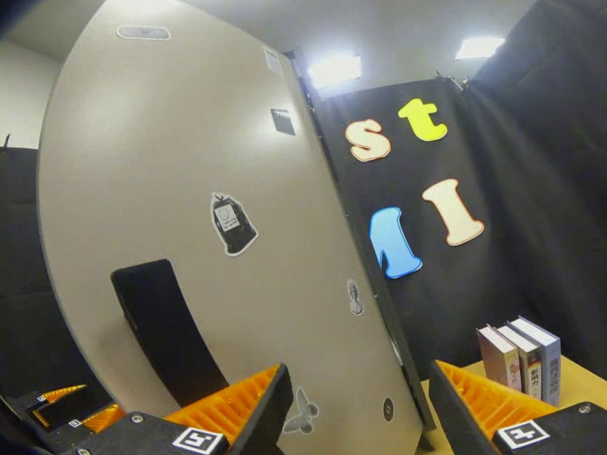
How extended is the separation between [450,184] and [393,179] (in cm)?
23.1

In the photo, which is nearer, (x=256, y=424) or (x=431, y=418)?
(x=256, y=424)

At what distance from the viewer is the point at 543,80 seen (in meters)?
0.594

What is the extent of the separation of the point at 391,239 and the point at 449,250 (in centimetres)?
21.9

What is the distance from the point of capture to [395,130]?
45.65 inches

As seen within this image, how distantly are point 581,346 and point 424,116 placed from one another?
1272 millimetres

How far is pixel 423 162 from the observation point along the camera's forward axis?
1.080 m

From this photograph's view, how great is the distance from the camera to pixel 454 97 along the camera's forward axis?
114.4cm

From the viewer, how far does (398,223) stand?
102.2 cm

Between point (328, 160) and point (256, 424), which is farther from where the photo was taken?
point (328, 160)

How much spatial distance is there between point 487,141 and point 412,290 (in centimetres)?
76.1

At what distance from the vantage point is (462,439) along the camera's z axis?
6.8 centimetres

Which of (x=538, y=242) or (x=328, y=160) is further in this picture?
(x=538, y=242)

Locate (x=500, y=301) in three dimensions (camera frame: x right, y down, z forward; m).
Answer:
(0.705, 0.306, 0.839)

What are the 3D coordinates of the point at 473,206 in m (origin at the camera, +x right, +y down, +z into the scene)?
(0.646, -0.099, 0.968)

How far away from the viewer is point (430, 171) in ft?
3.471

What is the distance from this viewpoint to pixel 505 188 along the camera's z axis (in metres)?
0.890
